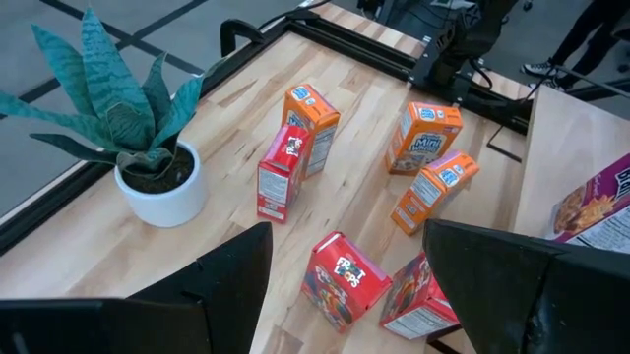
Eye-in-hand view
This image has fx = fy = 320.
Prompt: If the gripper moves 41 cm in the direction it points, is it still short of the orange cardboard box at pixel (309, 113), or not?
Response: no

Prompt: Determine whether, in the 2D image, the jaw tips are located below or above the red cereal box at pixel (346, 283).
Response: above

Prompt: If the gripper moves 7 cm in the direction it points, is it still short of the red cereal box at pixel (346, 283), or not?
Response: yes

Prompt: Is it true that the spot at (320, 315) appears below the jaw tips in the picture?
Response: yes

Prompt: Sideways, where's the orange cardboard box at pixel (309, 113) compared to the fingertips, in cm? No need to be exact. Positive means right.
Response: -2

